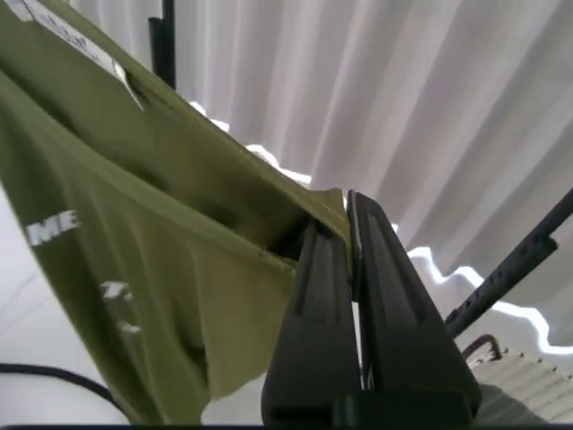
Is the point at (544, 339) farther from the camera than the point at (441, 19)? Answer yes or no.
Answer: Yes
Is the point at (473, 216) farther from the camera than the point at (289, 152)? Answer yes or no.
Answer: No
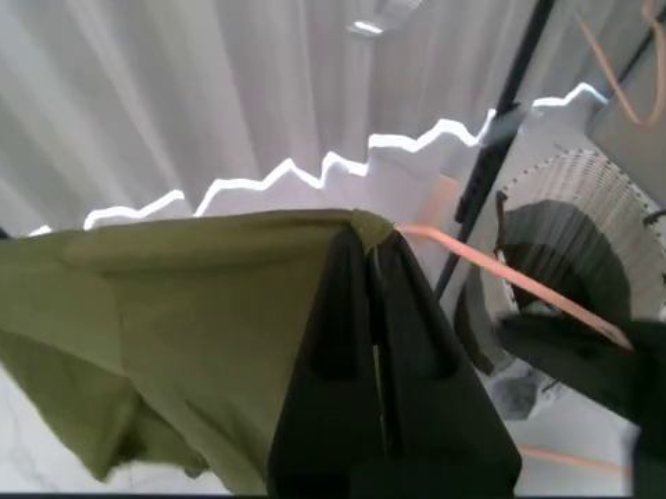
Is the point at (160, 88) farther from the camera than the point at (500, 200)? Answer yes or no.
Answer: Yes
Is the point at (446, 24) farther from the camera than the point at (601, 307)? Answer yes or no.
Answer: Yes
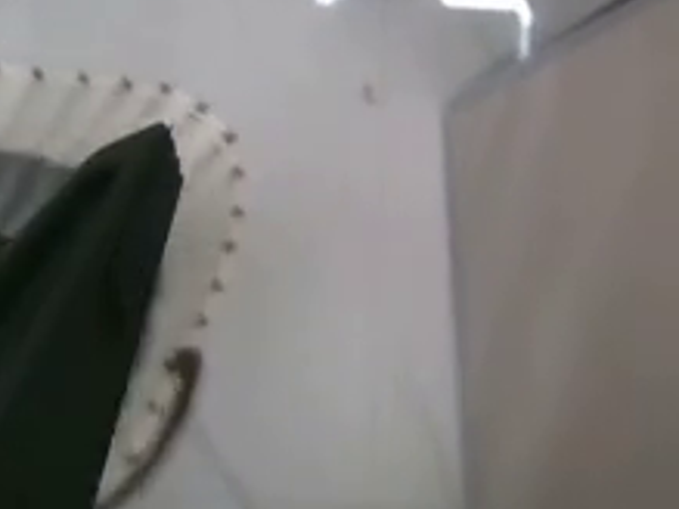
Is the point at (413, 274) farther from the camera than the point at (677, 488)? Answer yes or no.
Answer: Yes
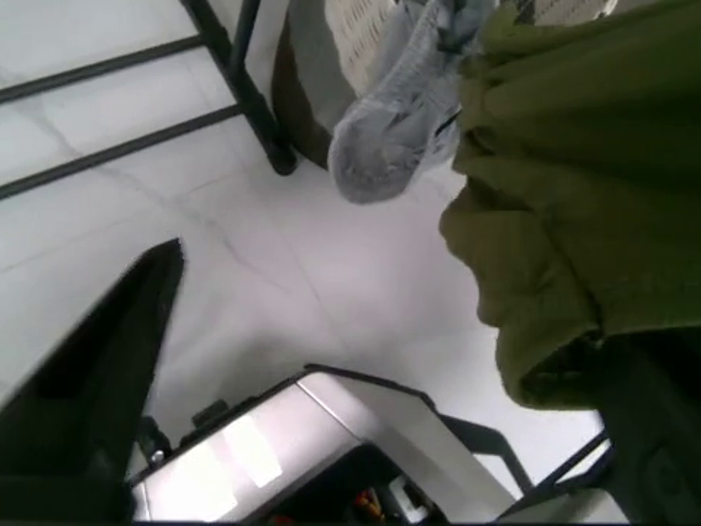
Is the point at (44, 159) farther from the camera than the point at (446, 119)? Answer yes or no.
Answer: Yes
